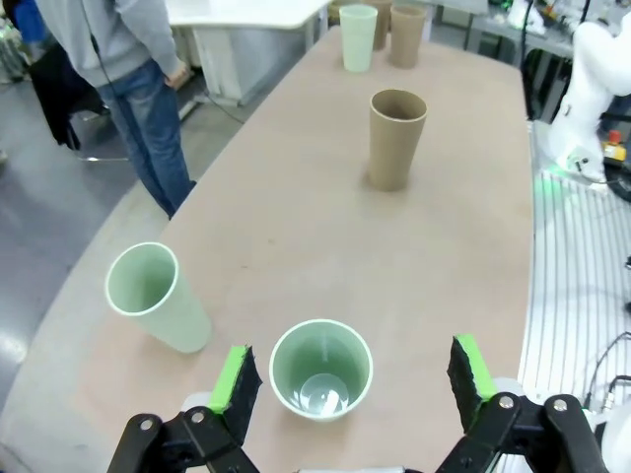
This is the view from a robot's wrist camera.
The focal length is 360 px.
- Does point (296, 134) fall at a range of less than 50in from the camera?
- yep
- How far does the mint cup located at (322, 367) lie from the point of view of this shot?
- 16.1in
- Out of point (406, 193) and point (24, 134), which is closer in?
- point (406, 193)
- Find the depth of point (472, 159).
- 25.5in
